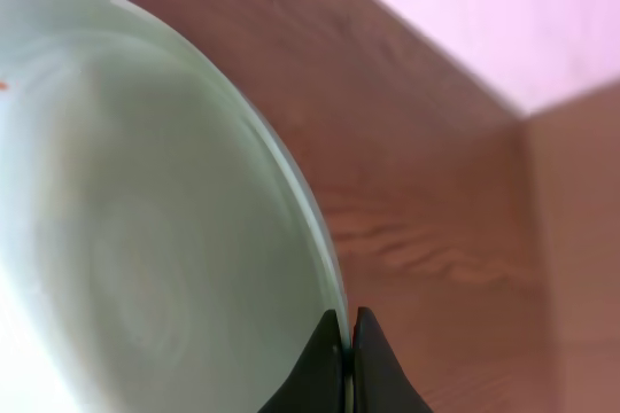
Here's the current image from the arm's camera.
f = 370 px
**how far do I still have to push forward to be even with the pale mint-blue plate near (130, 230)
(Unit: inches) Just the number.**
2.1

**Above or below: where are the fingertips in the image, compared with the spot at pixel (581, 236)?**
below

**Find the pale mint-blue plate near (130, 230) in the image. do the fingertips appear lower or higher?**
lower

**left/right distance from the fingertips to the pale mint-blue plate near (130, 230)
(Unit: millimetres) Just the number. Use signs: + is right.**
-82

